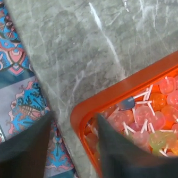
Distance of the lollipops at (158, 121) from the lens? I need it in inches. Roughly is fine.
The lollipops at (158, 121) sits about 10in away.
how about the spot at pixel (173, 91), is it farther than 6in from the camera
yes
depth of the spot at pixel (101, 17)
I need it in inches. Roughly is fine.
Looks like 10in.
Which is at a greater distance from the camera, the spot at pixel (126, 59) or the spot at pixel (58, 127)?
The spot at pixel (126, 59), I'd say.
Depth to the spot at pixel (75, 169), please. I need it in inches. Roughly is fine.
Depth: 9in.
